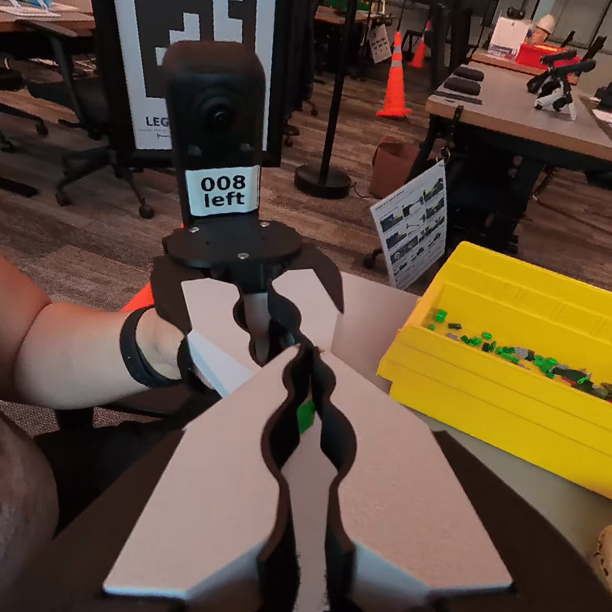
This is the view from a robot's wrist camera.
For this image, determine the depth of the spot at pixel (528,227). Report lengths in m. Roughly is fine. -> 3.00 meters
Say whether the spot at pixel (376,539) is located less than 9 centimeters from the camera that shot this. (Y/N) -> Y
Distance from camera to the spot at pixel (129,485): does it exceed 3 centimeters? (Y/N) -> Y
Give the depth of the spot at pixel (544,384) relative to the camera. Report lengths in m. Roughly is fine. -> 0.34 meters
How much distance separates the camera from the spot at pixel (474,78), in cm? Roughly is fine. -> 203 centimeters
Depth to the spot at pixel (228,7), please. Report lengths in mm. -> 637 millimeters
